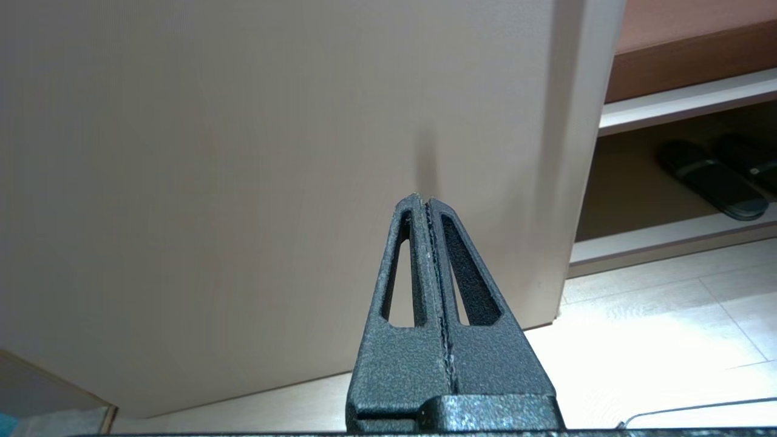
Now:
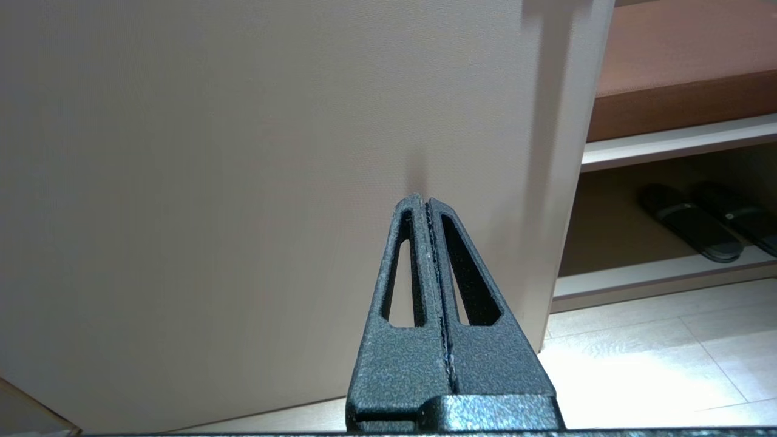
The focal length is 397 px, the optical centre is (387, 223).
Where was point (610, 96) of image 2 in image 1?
[630, 53]
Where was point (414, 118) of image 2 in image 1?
[420, 95]
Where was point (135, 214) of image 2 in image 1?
[143, 209]
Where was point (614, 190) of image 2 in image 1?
[632, 148]
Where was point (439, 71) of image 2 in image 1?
[445, 44]
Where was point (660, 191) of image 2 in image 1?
[680, 147]
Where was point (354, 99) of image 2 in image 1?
[356, 79]
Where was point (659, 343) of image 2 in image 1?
[677, 305]
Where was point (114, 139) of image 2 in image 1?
[113, 136]
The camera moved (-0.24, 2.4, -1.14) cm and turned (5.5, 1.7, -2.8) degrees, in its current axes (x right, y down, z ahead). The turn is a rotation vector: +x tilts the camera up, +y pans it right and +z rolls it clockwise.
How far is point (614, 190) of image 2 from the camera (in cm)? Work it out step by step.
Match in image 1: (632, 148)
Lens distortion: small
Corrected for the turn = (632, 148) rotated by (-5.5, -1.7, 2.8) degrees = (616, 199)
Shift in y = 199 − 190 = 9 px, too small to triangulate
Depth by eye ≈ 107.3 cm
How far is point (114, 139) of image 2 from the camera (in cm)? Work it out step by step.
Match in image 1: (113, 136)
Lens distortion: small
Corrected for the turn = (113, 136) rotated by (-5.5, -1.7, 2.8) degrees = (104, 160)
Shift in y = 160 − 139 = 21 px
Pixels from centre = 160 − 223 = -63 px
Depth = (focal length × move down − pixels from centre × move ahead) / shift = (397 × 2.4 − (-63) × (-1.14)) / 21 = (952.8 − 71.82) / 21 = 880.98 / 21 = 42.0 cm
